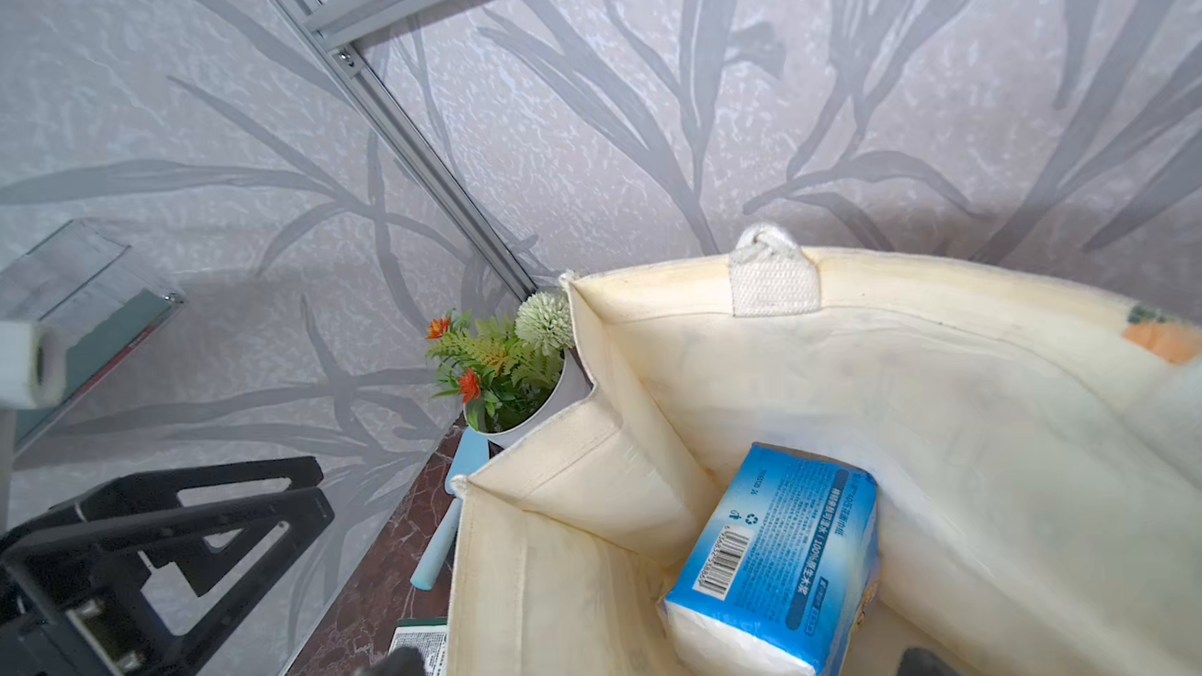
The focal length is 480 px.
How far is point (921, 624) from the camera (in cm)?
34.3
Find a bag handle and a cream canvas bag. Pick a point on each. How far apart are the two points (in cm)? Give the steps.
Bag handle: at (773, 277), depth ≈ 20.4 cm
Cream canvas bag: at (1107, 462), depth ≈ 16.2 cm
Gap in the image plane ≈ 12.4 cm
Depth gap = 20.4 - 16.2 = 4.2 cm
Distance = √(gap in the image plane² + depth gap²) = √(12.4² + 4.2²) = 13.1 cm
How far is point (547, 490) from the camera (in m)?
0.219
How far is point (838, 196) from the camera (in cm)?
42.9
